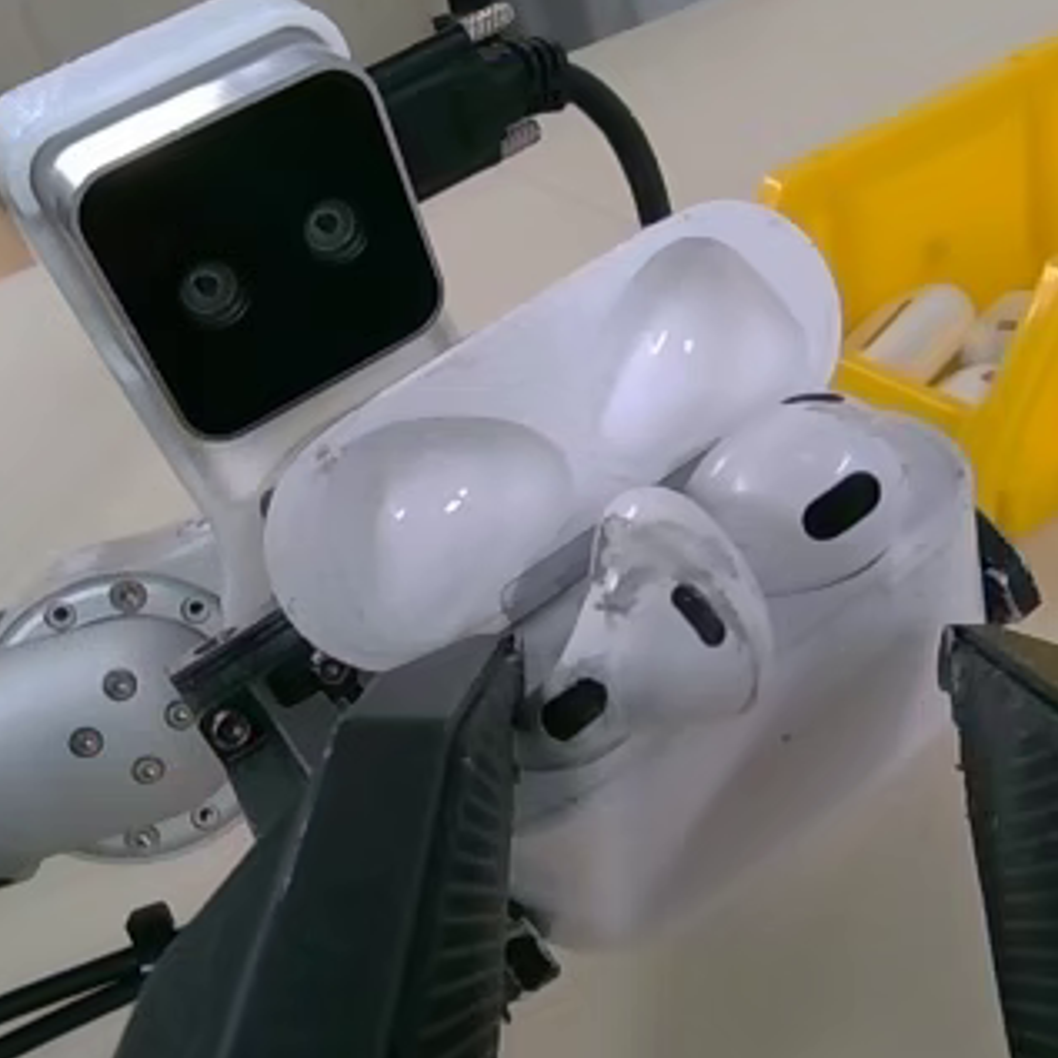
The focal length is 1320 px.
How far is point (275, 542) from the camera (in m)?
0.114
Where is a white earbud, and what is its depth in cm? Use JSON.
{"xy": [806, 488], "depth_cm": 11.1}
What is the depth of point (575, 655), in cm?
10.6
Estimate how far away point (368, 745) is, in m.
0.075
